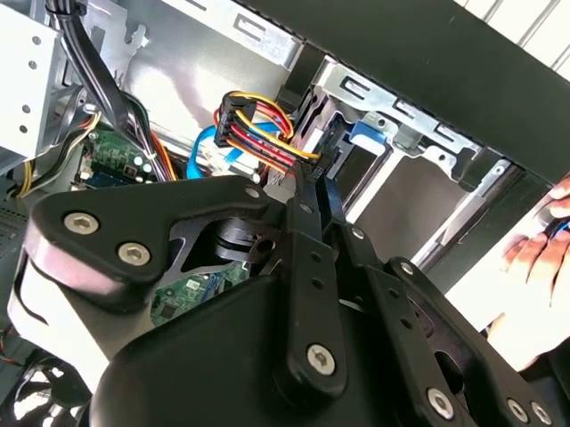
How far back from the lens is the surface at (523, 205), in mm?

roughly 164 mm

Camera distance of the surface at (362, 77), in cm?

roughly 13.9 cm

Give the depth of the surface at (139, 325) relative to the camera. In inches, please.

roughly 2.8 in

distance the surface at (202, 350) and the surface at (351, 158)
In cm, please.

roughly 13.2 cm

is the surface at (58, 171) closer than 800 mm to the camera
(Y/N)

Y

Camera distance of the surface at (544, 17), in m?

roughly 0.283 m

